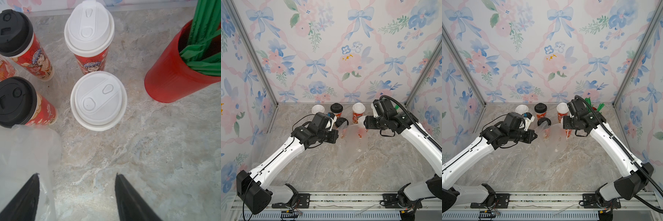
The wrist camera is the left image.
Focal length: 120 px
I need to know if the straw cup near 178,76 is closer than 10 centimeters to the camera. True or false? false
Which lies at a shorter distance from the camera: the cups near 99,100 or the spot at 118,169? That's the cups near 99,100.
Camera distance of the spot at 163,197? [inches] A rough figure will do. 14 inches from the camera.
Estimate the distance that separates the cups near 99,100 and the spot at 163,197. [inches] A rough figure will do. I get 12 inches.
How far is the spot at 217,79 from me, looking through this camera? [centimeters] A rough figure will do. That's 24 centimeters.
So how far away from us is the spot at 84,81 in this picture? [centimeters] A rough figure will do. About 20 centimeters from the camera.
